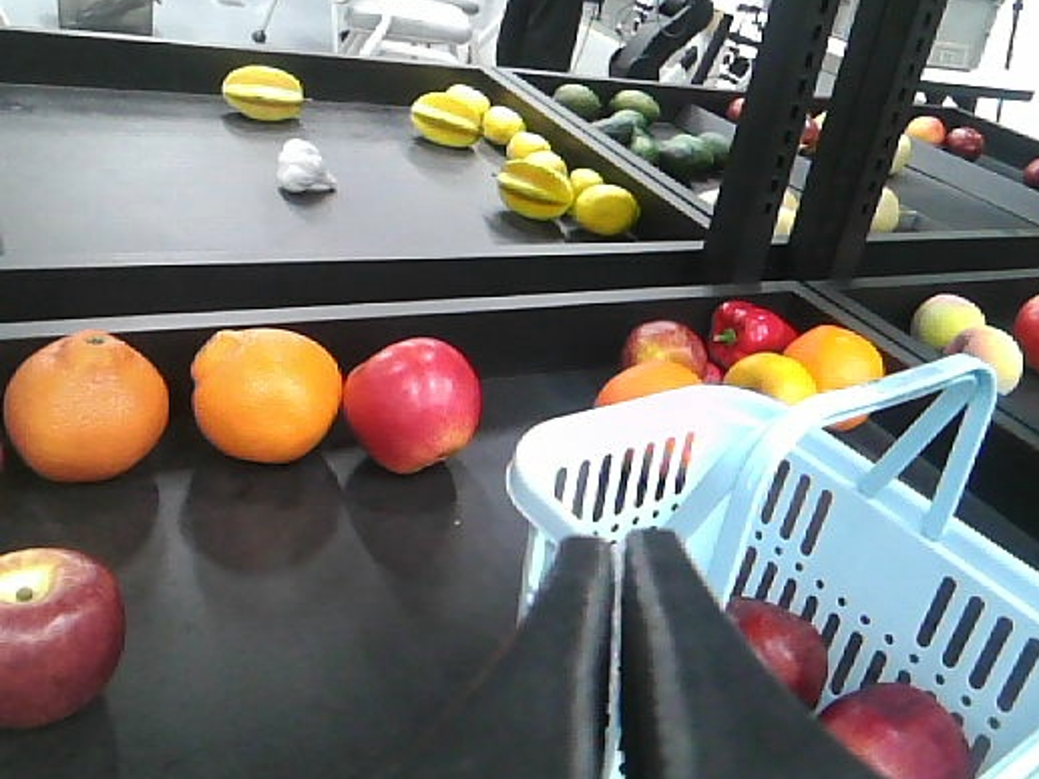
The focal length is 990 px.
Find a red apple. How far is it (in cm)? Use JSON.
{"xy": [61, 599], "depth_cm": 46.5}
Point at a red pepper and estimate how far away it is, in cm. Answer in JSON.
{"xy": [744, 328], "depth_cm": 94.2}
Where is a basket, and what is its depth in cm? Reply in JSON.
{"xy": [788, 518], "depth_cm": 60.2}
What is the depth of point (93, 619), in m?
0.469
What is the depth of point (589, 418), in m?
0.540
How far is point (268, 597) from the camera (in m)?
0.589
